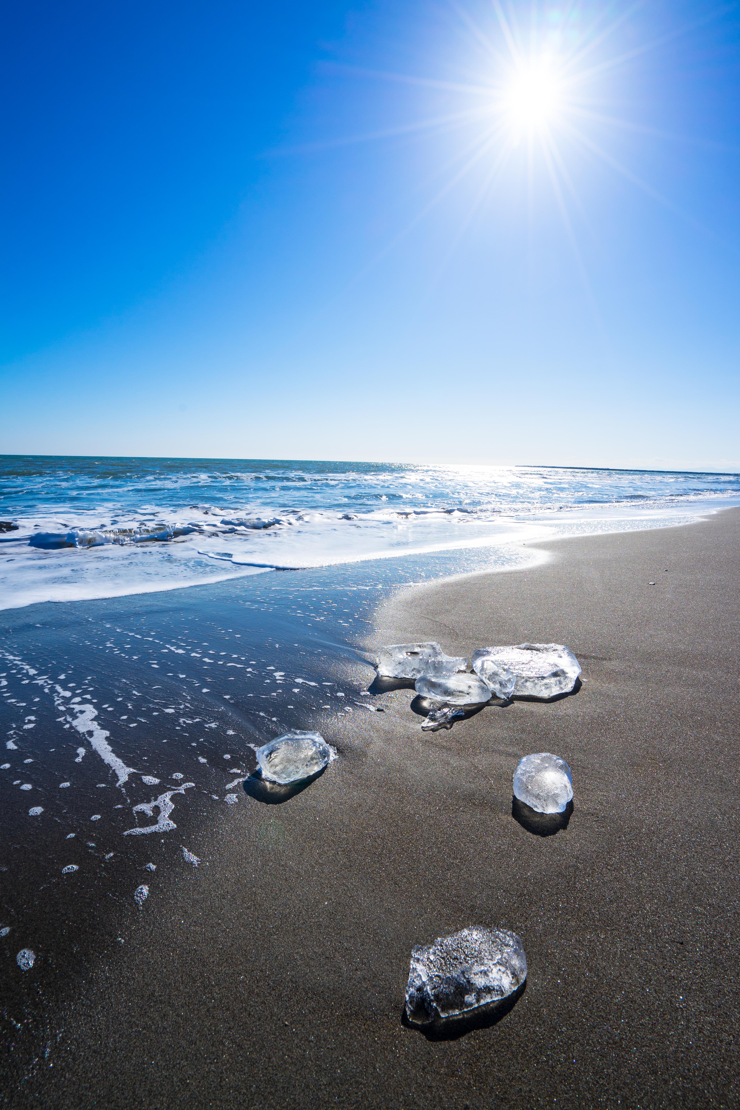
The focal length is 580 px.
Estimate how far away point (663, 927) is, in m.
1.317
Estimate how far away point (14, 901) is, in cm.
142.4
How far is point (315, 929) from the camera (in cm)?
133.8
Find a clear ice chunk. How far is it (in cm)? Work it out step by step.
Position in the image: (464, 975)
Edges: (406, 1002), (523, 947)
Span in pixels = √((523 − 406)² + (1002 − 947)²) = 129 px
Actual span ≈ 27.0 cm
Distance from the camera = focal length × actual span ÷ span in pixels = 580 × 27.0 ÷ 129 = 121.4 cm
